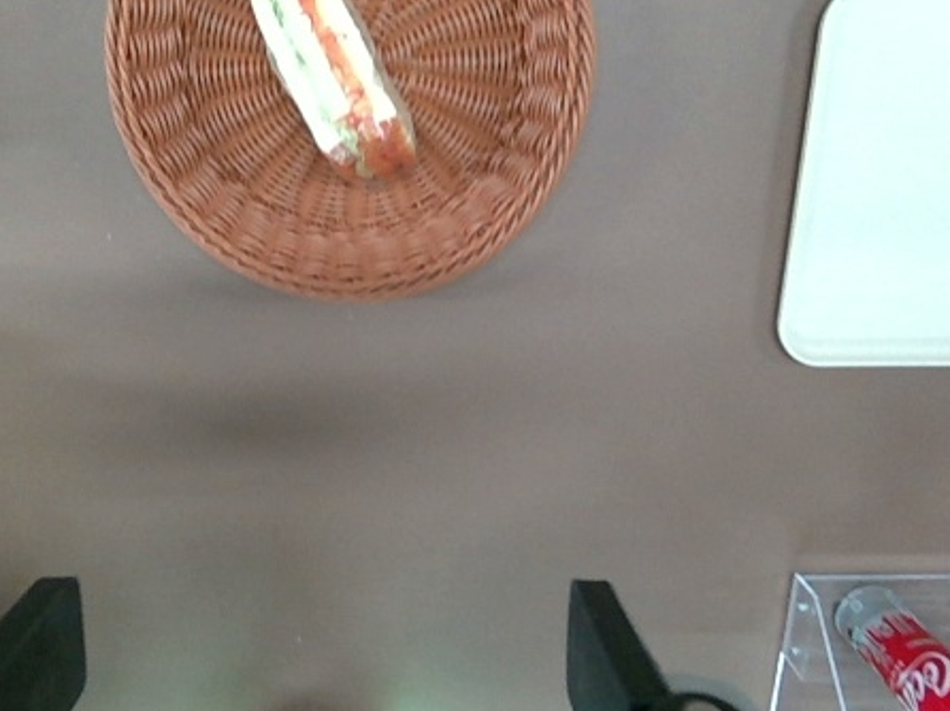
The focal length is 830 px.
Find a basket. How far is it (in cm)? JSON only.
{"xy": [197, 167], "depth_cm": 54.5}
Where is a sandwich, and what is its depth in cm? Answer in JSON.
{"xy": [326, 58], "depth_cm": 45.4}
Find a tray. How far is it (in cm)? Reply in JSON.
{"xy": [942, 167], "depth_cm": 56.9}
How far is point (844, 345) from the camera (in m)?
0.61
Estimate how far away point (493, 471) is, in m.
0.64
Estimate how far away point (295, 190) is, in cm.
56.3
